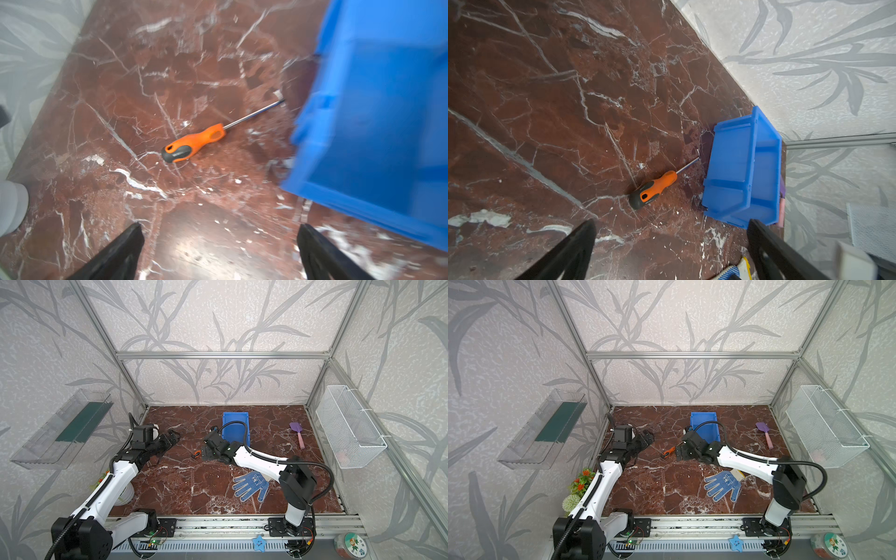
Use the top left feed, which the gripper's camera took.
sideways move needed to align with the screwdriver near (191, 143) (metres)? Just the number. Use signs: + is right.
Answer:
-0.037
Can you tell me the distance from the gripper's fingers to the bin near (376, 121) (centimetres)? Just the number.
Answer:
24.2
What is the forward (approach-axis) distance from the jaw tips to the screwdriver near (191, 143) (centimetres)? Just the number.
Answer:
14.2
